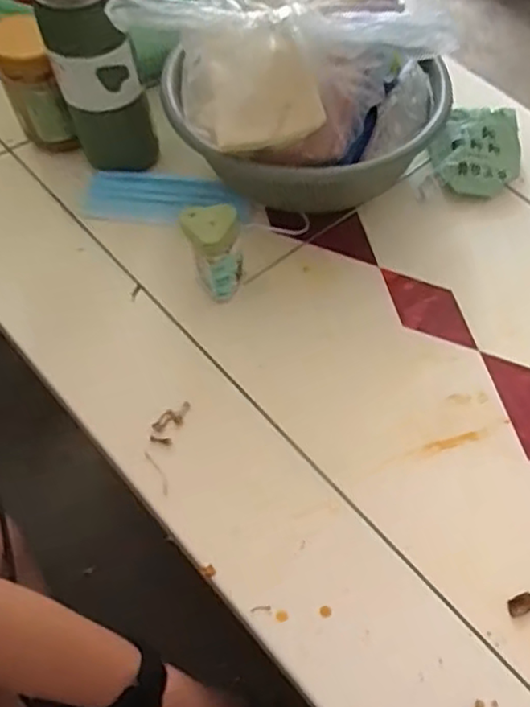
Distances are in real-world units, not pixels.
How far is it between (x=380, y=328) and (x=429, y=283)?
0.265ft

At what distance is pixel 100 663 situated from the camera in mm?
424

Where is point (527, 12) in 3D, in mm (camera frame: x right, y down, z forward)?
(633, -784, 1633)

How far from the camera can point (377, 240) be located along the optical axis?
69.9 centimetres

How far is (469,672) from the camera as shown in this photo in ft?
1.379

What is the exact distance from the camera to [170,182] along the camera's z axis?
75.9 centimetres

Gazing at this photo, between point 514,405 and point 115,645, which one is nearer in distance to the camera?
point 115,645

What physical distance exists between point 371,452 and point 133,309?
294 millimetres

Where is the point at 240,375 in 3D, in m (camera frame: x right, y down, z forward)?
(-0.020, 0.026, 0.643)

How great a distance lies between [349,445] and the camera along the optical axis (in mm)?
563

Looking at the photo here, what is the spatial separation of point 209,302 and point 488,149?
338mm

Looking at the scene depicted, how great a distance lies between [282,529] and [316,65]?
416mm

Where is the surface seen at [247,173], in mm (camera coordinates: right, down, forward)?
(-10, -157, 642)

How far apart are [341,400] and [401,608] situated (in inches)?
7.99

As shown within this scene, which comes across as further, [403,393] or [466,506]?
[403,393]

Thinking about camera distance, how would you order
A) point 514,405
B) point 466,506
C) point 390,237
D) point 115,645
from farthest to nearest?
point 390,237 → point 514,405 → point 466,506 → point 115,645

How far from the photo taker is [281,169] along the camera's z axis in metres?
0.624

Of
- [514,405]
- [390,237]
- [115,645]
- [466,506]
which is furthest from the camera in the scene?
[390,237]

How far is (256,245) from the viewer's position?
0.684m

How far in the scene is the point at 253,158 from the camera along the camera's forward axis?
62.3 centimetres

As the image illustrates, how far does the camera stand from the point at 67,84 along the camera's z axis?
71.0cm

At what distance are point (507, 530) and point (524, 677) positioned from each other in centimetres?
11.8

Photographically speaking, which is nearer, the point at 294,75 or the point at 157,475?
the point at 157,475
